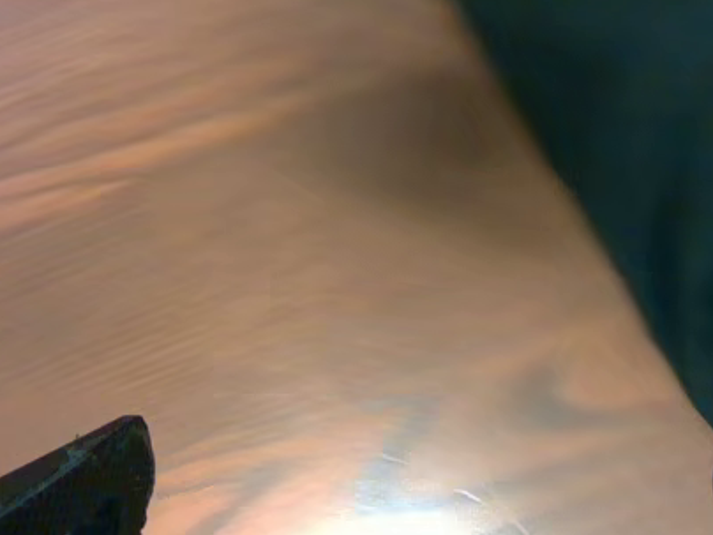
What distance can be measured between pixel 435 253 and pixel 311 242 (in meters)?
0.069

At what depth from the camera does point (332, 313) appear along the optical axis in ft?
1.035

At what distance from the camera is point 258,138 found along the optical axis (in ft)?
1.113

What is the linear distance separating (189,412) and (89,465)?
9.68 inches

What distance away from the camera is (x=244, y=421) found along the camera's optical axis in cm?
31.5

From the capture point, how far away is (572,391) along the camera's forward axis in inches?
11.22

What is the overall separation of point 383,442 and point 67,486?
233 millimetres

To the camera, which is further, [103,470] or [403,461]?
[403,461]

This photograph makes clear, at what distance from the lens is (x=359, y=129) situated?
0.329m

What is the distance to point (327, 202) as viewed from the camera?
1.070ft

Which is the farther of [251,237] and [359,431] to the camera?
[251,237]

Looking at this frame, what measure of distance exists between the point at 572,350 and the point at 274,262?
0.552 ft

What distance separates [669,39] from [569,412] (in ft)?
0.711

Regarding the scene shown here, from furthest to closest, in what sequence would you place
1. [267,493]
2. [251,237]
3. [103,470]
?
1. [251,237]
2. [267,493]
3. [103,470]

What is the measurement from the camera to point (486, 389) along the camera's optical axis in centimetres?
29.4

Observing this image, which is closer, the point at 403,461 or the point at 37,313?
the point at 403,461

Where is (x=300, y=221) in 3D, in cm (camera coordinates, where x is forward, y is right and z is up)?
(32.7, -3.0, 2.6)

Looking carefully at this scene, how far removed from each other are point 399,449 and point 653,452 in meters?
0.129

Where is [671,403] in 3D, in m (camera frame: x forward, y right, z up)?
(0.275, 0.161, -0.070)

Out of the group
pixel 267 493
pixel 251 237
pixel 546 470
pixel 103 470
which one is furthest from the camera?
pixel 251 237

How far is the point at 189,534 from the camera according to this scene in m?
0.310

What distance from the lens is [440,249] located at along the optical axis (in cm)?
31.0

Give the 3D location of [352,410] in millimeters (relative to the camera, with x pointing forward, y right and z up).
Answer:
(305, -1, -75)
